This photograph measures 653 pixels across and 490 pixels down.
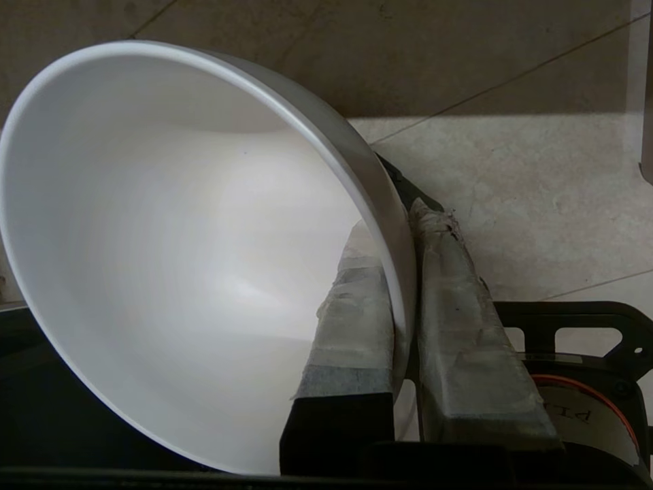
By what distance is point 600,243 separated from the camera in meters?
0.62

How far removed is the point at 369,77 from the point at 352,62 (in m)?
0.03

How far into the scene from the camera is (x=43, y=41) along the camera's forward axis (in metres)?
0.83

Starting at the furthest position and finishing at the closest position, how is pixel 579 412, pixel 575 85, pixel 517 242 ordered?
pixel 517 242 → pixel 575 85 → pixel 579 412

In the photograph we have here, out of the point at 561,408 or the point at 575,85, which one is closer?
the point at 561,408

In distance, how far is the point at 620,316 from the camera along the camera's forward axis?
9.02 inches

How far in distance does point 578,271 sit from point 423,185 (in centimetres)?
27.4

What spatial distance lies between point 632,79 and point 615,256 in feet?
0.82

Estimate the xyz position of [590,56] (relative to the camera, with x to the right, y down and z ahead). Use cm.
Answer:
(34.2, -24.5, 53.7)

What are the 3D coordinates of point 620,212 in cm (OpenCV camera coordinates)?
(42.2, -4.7, 59.2)

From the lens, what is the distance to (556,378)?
22.3cm

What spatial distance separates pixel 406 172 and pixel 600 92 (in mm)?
285

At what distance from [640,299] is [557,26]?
414 mm

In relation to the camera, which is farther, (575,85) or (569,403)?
(575,85)

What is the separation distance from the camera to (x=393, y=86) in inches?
25.28

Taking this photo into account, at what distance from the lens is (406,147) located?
66.9 centimetres

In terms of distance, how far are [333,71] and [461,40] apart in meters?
0.19

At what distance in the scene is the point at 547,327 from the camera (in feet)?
0.81

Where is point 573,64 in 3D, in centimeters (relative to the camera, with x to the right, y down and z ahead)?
(32.5, -23.8, 54.9)

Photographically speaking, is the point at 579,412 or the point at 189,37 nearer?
the point at 579,412

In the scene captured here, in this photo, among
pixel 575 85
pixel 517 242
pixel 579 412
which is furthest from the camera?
pixel 517 242

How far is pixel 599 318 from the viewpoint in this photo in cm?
23.3

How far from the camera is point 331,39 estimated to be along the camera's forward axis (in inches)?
25.58
